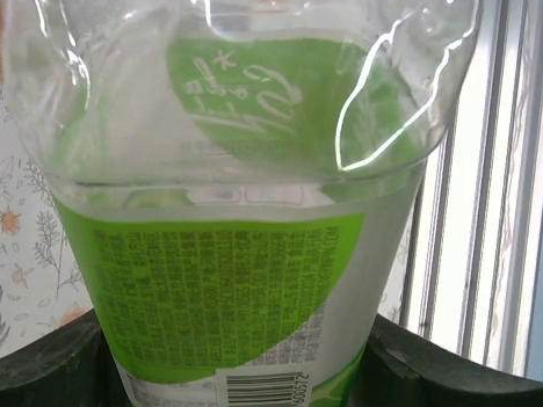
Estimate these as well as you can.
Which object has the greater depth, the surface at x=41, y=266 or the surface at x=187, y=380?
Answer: The surface at x=41, y=266.
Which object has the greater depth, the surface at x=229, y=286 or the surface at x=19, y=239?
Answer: The surface at x=19, y=239.
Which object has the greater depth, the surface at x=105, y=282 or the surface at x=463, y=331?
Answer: The surface at x=463, y=331.
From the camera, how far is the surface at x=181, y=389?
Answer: About 3.2 inches.
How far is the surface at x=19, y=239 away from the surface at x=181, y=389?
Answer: About 14.1 inches.
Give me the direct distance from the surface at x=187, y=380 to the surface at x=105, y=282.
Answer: About 1.0 inches.
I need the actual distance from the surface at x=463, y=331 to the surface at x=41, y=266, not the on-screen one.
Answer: About 13.7 inches.
